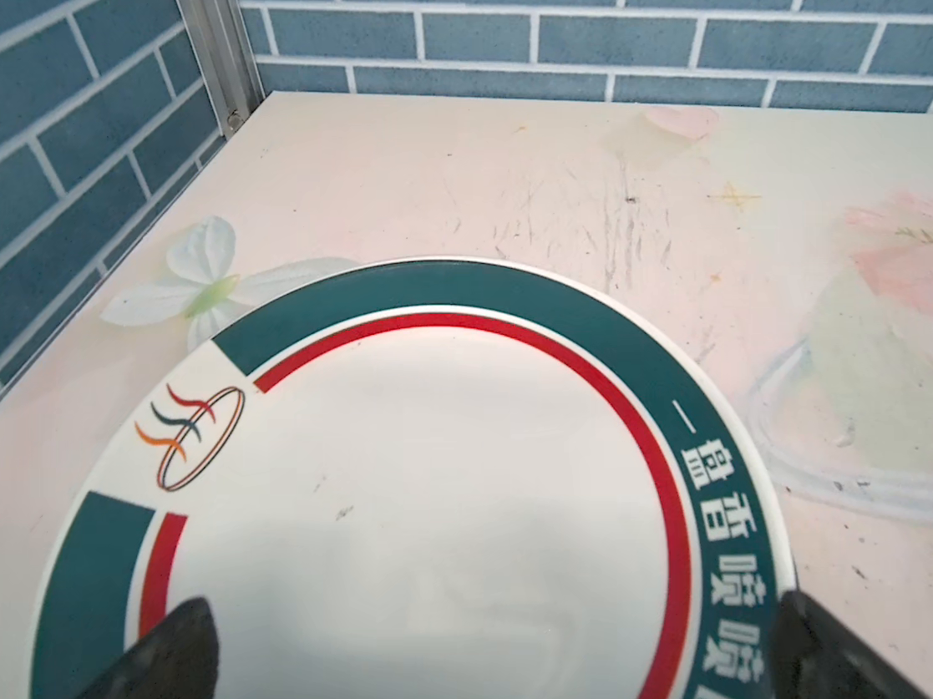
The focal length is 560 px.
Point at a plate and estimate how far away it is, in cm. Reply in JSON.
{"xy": [452, 488], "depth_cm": 16.5}
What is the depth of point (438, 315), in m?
0.20
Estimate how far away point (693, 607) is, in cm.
13.2
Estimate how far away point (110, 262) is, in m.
0.37
